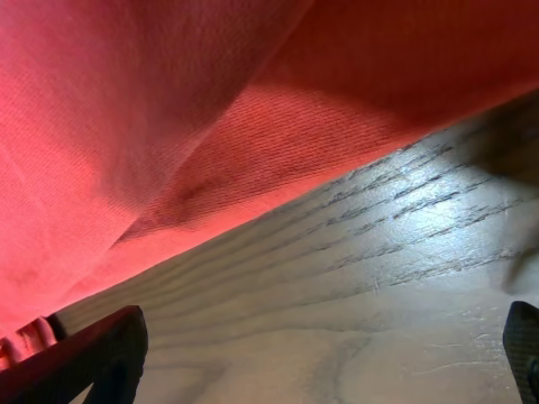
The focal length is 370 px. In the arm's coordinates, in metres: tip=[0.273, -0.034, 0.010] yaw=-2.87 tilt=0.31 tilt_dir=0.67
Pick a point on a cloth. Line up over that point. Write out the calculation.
Cloth: pixel (166, 112)
Where the gripper would land: (345, 269)
Error right in the picture: about -0.047 m
Error up in the picture: about 0.050 m
Picture right, in the arm's axes = (cos(yaw), sin(yaw)) = (cos(-2.87), sin(-2.87)) = (-0.963, -0.268)
Picture up, in the arm's axes = (-sin(yaw), cos(yaw)) = (0.268, -0.963)
Move = error right * picture right + error up * picture up = -0.047 * (-0.963, -0.268) + 0.050 * (0.268, -0.963) = (0.059, -0.036) m
Target = tip + move = (0.273, -0.034) + (0.059, -0.036) = (0.332, -0.070) m
Distance to move = sqrt(0.059^2 + (-0.036)^2) = 0.069 m
Already lined up (within 0.02 m)? 0.069 >= 0.02, so no
